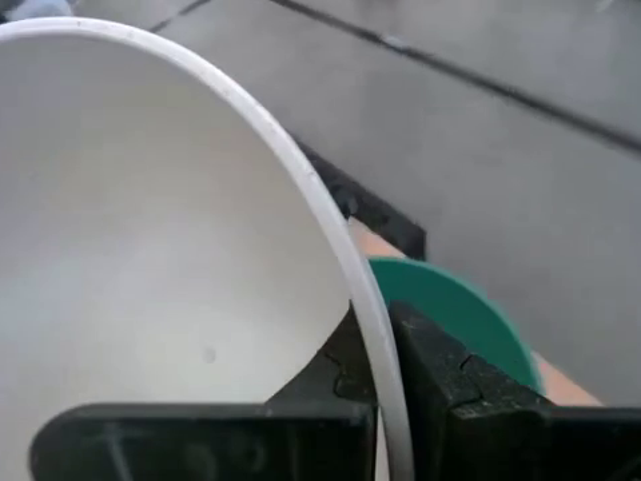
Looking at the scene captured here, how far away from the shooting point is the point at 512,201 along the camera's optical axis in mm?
1397

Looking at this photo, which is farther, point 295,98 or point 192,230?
point 295,98

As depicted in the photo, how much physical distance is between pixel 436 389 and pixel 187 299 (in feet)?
0.34

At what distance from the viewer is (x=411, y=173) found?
5.077 feet

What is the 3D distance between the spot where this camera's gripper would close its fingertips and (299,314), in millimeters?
27

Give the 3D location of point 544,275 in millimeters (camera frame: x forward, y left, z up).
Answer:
(1221, -652, -103)

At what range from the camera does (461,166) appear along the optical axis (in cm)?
152.2

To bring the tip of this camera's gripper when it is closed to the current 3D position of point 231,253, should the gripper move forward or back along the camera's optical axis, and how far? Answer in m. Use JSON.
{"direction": "forward", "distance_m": 0.027}

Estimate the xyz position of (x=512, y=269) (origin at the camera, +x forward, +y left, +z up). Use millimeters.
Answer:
(1251, -570, -85)

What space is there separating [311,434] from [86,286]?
0.465ft

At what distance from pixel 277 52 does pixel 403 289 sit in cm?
219.5

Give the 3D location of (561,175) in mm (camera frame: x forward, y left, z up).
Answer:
(1419, -818, 220)

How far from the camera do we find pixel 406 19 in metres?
2.16

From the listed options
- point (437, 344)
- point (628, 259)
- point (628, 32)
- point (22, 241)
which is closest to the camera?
point (437, 344)

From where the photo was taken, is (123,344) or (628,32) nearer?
(123,344)

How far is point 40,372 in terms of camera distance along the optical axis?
150 millimetres

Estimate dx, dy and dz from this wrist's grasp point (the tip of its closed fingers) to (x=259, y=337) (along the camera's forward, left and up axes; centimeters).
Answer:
(2.7, 3.4, -1.1)

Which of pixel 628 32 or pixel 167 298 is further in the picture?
pixel 628 32

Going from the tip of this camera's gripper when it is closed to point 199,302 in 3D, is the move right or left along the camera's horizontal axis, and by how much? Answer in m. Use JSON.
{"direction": "left", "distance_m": 0.055}

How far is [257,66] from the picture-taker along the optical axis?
2.16 m

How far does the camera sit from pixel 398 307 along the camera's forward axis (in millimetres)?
97

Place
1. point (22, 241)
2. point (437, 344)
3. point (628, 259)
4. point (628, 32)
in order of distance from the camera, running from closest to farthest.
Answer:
point (437, 344), point (22, 241), point (628, 259), point (628, 32)

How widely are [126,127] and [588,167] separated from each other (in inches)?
64.23

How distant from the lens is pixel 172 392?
14.5 centimetres

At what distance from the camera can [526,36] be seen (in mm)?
1899

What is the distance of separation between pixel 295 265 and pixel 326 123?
5.729 ft

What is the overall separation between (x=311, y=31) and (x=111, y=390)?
2401 mm
